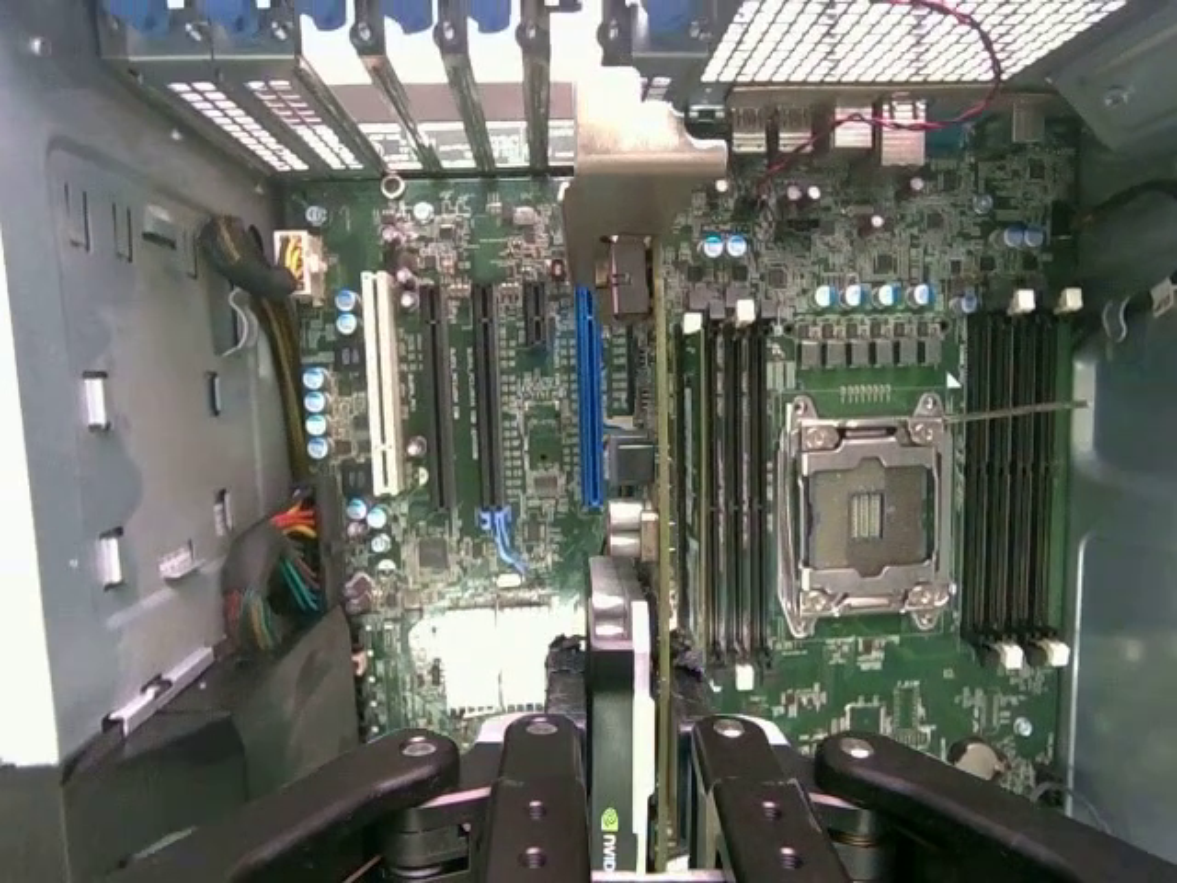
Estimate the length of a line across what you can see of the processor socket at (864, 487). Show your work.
Physical size ≈ 8.2 cm
Opposite edges: (863, 419), (867, 612)
Size in pixels = √((867 − 863)² + (612 − 419)²) = 193 px
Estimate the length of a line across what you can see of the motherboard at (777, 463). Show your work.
Physical size ≈ 31.0 cm
Opposite edges: (327, 474), (1064, 456)
Size in pixels = √((1064 − 327)² + (474 − 456)²) = 737 px
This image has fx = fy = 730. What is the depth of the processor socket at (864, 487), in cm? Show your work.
Distance from the camera = focal length × physical size / size in pixels = 730 × 8.2 / 193 = 31.0 cm
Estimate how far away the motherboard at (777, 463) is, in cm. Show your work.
Distance from the camera = focal length × physical size / size in pixels = 730 × 31.0 / 737 = 30.7 cm
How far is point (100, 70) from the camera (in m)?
0.175
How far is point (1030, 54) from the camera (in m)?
0.233
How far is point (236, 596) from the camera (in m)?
0.227
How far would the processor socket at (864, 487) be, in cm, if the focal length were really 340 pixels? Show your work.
Distance from the camera = focal length × physical size / size in pixels = 340 × 8.2 / 193 = 14.4 cm
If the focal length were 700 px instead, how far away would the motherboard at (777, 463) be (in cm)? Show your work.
Distance from the camera = focal length × physical size / size in pixels = 700 × 31.0 / 737 = 29.4 cm
